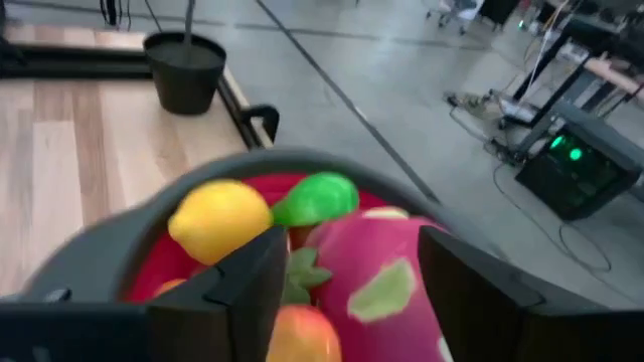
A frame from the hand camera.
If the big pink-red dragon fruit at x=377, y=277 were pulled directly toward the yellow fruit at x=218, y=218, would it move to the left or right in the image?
Left

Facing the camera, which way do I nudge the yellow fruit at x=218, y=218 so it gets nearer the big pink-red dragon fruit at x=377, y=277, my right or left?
Left

